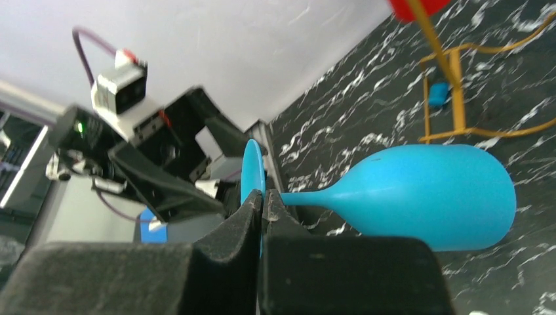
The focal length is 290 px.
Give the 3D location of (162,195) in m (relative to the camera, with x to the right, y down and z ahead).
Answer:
(-0.117, 0.036, 0.285)

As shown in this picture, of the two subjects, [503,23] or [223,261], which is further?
[503,23]

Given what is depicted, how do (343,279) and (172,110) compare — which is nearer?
(343,279)

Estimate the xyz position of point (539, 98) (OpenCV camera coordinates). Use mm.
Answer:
(354, -84, 382)

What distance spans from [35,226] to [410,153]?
8.250 ft

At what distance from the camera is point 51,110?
669 millimetres

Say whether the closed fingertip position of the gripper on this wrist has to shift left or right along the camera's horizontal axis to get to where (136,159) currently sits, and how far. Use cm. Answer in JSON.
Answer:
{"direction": "left", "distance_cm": 12.9}

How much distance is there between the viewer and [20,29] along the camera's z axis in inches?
21.35

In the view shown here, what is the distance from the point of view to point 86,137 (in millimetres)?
315

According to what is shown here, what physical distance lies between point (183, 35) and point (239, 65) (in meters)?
0.139

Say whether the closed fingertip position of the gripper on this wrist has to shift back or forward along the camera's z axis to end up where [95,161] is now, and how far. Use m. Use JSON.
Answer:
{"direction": "forward", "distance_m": 0.184}

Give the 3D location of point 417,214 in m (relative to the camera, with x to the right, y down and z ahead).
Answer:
(0.066, 0.026, 0.133)

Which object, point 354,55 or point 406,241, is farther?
point 354,55

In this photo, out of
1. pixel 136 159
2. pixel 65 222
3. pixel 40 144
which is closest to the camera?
pixel 136 159

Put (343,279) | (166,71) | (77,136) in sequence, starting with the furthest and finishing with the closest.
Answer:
(166,71) → (77,136) → (343,279)

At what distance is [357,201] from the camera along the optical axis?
0.476ft

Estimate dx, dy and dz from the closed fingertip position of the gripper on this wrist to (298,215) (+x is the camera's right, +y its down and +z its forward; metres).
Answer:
(0.050, 0.097, 0.445)

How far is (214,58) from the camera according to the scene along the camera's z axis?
65.7 centimetres

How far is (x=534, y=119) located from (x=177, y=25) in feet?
2.086

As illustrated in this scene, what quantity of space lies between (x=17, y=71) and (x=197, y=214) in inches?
24.17

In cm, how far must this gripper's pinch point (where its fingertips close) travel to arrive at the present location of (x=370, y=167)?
5.9

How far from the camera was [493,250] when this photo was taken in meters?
0.352

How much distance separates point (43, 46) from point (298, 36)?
1.757 feet

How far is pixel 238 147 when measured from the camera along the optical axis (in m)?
0.351

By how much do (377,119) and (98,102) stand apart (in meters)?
0.458

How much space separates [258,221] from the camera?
10.3 cm

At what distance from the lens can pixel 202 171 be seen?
36.1 cm
